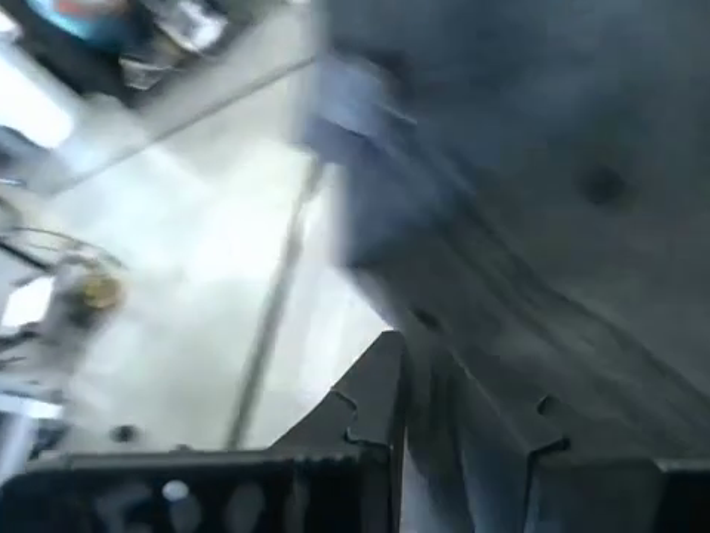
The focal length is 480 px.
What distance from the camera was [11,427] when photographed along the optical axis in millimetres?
1244

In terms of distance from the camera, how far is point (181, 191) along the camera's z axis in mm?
2809

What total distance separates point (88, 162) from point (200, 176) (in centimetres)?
188.8

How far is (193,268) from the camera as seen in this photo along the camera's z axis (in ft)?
7.384

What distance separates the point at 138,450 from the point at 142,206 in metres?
1.719

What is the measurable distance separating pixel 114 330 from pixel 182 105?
1.901m

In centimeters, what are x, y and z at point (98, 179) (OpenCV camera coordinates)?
(-198.6, -67.1, 383.6)

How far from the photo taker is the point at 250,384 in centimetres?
158.2

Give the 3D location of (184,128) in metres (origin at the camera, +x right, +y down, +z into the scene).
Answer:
(-1.166, -0.948, 3.362)

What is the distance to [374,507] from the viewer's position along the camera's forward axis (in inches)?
1.95

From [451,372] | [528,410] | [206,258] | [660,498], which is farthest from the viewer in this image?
[206,258]

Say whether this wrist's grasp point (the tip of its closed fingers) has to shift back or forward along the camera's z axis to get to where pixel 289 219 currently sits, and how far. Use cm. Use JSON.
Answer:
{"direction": "forward", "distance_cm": 189.2}

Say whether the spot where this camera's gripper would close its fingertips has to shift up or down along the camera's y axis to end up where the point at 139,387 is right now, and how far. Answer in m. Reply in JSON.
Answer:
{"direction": "down", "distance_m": 0.465}

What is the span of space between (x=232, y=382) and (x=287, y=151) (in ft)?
3.865

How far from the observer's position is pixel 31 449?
1.249 metres

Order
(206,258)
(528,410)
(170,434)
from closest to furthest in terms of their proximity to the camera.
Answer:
(528,410) < (170,434) < (206,258)

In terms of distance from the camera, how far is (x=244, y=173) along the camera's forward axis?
97.46 inches

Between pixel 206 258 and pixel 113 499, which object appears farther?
pixel 206 258

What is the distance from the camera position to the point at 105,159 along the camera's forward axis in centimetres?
389.6

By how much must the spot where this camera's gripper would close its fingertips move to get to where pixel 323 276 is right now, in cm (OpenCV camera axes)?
(-12.4, 1.4, 155.7)

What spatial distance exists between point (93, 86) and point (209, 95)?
0.960 meters

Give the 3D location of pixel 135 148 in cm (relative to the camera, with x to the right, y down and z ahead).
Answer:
(-165.9, -89.1, 373.5)

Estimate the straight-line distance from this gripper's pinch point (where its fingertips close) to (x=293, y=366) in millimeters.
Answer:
1447

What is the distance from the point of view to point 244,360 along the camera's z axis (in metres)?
1.672

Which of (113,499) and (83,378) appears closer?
(113,499)

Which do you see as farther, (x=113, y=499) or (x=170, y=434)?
(x=170, y=434)

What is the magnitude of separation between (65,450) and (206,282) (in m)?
0.889
